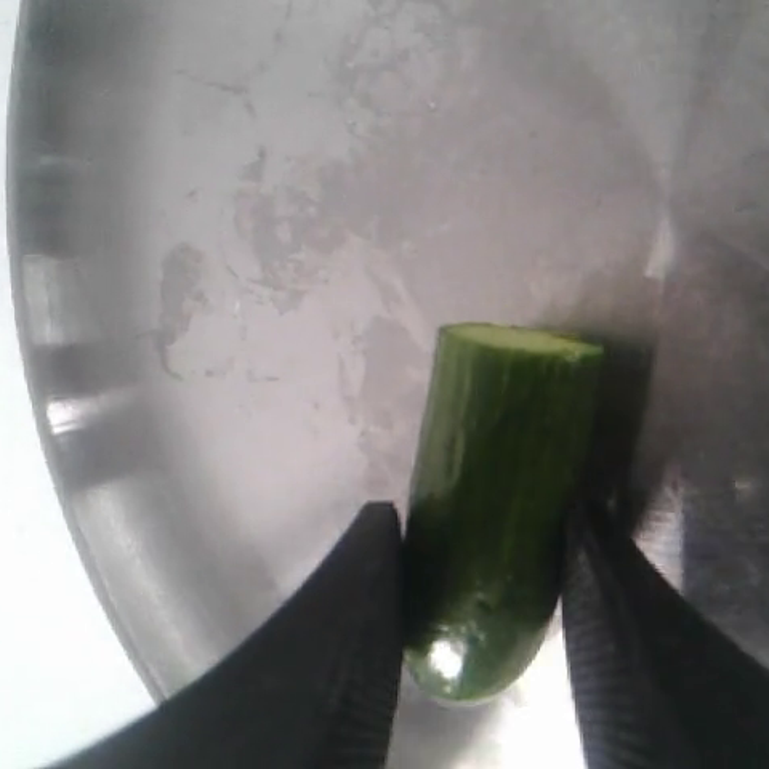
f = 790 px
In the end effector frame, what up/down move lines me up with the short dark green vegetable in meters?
0.014 m up
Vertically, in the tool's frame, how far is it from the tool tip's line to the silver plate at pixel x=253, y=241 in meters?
0.038 m up
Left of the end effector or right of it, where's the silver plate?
left
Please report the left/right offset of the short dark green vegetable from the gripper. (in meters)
0.002 m right
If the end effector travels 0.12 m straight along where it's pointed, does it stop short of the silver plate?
no
